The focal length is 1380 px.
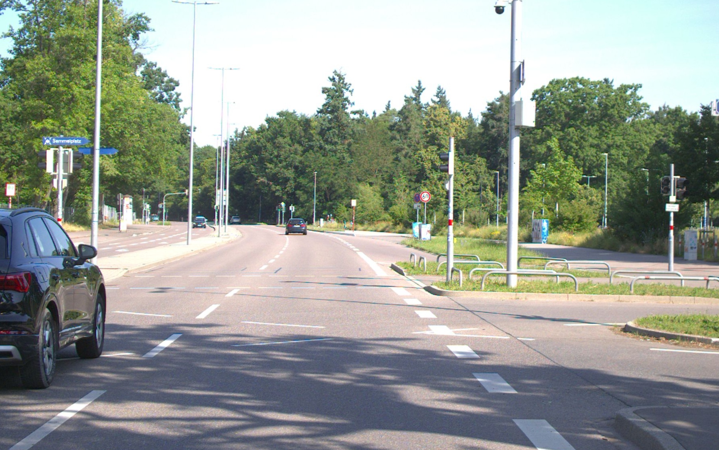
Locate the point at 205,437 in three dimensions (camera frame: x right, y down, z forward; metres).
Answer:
(-1.06, 1.45, 9.53)

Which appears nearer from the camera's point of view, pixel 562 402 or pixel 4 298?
pixel 4 298

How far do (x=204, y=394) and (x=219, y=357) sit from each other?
300cm

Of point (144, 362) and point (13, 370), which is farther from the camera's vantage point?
point (144, 362)

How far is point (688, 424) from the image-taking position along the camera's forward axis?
31.7 feet

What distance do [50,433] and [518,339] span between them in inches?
347

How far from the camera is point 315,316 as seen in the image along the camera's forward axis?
2089 centimetres

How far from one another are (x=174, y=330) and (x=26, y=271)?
734cm

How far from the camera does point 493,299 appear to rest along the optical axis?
25373mm

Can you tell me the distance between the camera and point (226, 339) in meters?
17.0

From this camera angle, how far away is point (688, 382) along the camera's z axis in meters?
13.3

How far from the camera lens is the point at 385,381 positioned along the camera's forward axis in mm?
12795

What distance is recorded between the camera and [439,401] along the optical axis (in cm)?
1147

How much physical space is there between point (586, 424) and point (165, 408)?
3.22 m

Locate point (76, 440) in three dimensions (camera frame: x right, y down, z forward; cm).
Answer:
(-188, 142, 920)

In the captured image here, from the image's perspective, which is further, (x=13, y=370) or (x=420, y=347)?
(x=420, y=347)

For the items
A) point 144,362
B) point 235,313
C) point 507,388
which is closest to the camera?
point 507,388

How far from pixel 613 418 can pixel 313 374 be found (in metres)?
3.60

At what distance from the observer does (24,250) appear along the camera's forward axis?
1085 cm

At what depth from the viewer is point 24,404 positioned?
11.0 m

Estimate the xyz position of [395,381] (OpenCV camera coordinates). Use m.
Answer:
(0.33, 1.44, 12.82)

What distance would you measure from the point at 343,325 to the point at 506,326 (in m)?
2.29

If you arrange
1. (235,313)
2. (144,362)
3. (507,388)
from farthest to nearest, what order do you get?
(235,313)
(144,362)
(507,388)
